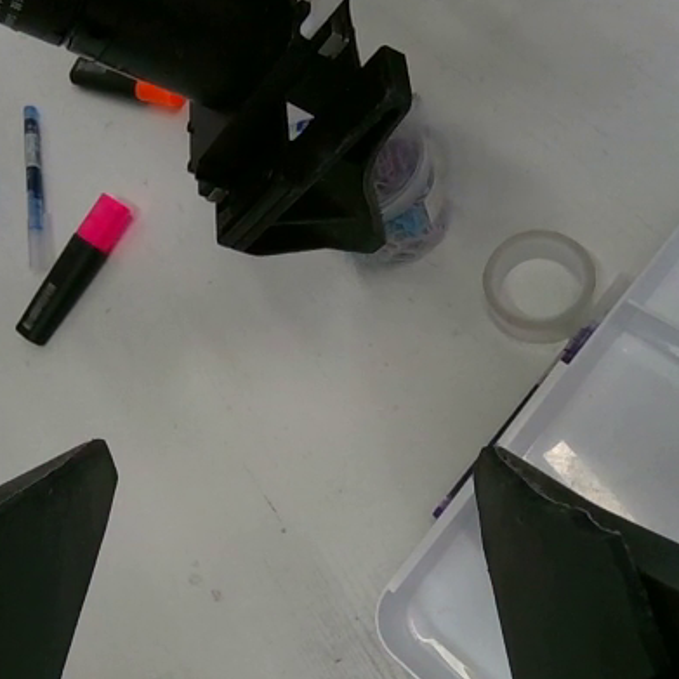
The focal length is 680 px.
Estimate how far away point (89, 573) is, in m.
0.139
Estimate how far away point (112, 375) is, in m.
0.408
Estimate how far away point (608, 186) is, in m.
0.331
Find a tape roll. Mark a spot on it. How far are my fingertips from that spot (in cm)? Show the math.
Where the fingertips would meet: at (293, 463), depth ≈ 14.9 cm
Tape roll: at (539, 245), depth ≈ 32.8 cm
Ahead = object depth − fingertip depth = 32.8 − 14.9 = 17.9 cm
Right of the fingertips ≈ 11.1 cm
Down from the fingertips ≈ -8.5 cm
Distance = √(ahead² + right² + down²) = √(17.9² + 11.1² + (-8.5)²) = 22.7 cm
